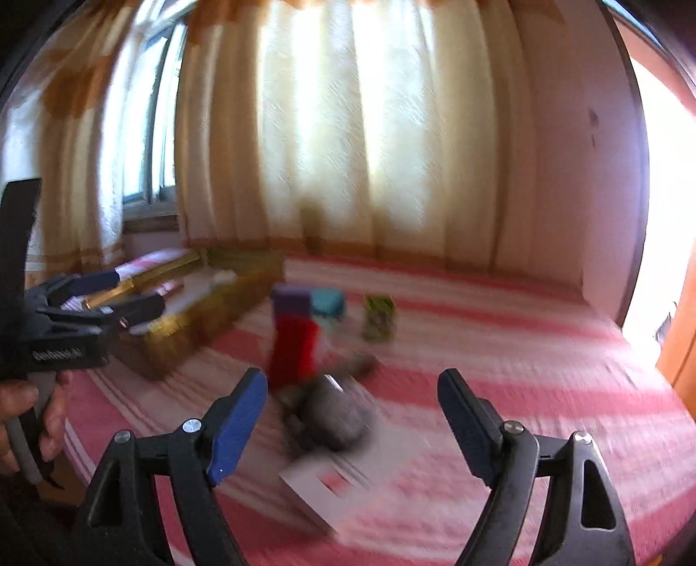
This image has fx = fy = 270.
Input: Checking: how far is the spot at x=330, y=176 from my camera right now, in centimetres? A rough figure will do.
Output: about 52 cm
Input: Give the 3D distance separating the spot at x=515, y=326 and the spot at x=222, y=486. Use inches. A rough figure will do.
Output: about 15 in
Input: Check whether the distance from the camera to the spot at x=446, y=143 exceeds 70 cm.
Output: no
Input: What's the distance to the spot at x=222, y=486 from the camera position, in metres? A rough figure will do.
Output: about 0.12 m
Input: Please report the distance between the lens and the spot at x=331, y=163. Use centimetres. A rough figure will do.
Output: about 51 cm
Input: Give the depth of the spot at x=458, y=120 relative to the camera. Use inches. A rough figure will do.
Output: about 17 in
